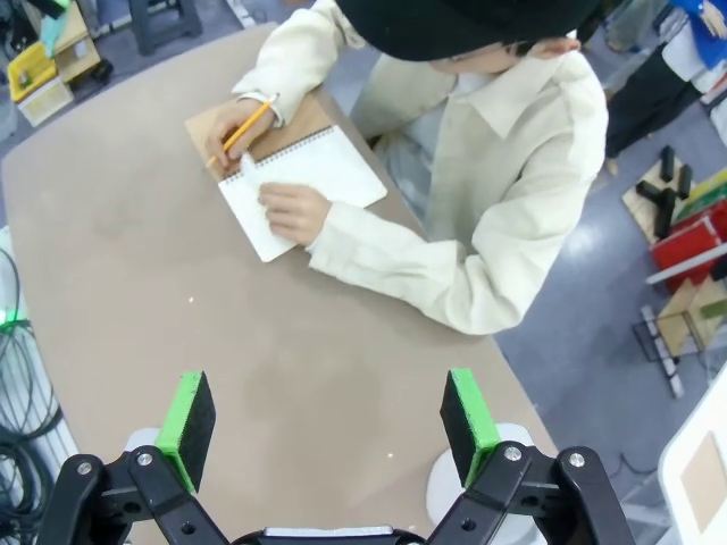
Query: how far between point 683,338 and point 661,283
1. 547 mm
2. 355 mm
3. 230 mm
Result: 2
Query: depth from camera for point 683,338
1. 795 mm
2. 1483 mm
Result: 2
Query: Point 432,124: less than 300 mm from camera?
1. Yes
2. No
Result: 2
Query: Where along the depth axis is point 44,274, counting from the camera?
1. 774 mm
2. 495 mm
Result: 2
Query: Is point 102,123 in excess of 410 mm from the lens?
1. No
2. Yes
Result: 2
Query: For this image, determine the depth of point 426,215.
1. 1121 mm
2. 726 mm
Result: 2
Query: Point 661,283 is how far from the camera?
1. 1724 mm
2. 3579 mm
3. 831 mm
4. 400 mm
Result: 1
